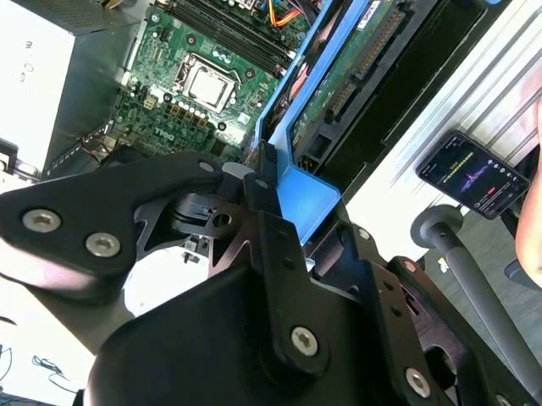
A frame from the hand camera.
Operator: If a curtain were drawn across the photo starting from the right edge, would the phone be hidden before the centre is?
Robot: Yes.
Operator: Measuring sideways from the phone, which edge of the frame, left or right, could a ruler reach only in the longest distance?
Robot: Left.
